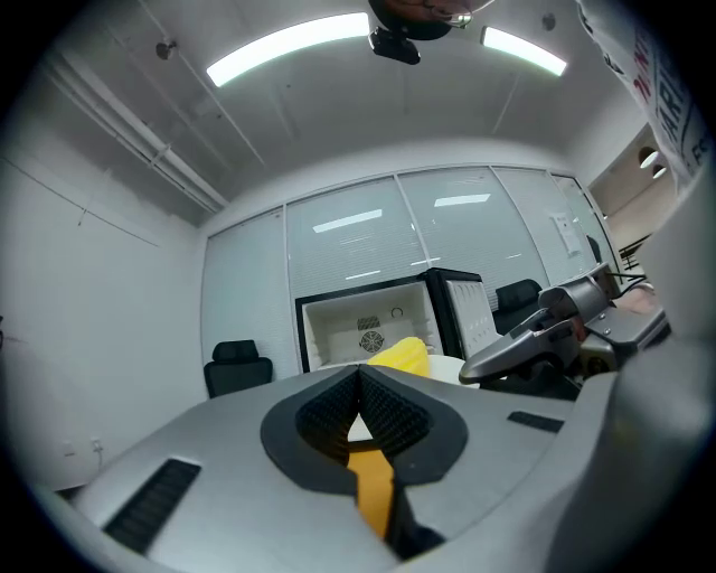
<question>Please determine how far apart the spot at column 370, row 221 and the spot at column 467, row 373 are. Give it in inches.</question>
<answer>Around 51.9 in.</answer>
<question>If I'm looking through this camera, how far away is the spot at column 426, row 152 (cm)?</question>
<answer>About 144.1 cm from the camera.</answer>
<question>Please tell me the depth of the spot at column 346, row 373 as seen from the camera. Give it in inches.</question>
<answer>The camera is 3.7 in from the spot at column 346, row 373.</answer>
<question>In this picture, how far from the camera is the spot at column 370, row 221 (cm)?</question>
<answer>Around 130.3 cm.</answer>
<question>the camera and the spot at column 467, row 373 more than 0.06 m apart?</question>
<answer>Yes.</answer>
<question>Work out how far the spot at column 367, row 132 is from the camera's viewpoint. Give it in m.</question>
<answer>That's 1.635 m.</answer>
